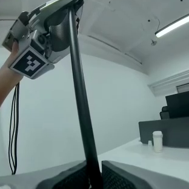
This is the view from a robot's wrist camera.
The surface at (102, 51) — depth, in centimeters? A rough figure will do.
270
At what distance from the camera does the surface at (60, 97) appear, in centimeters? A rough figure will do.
143
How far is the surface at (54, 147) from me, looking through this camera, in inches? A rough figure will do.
44
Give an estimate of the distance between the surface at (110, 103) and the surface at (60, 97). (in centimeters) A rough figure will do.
103
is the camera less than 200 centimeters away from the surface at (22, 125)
yes
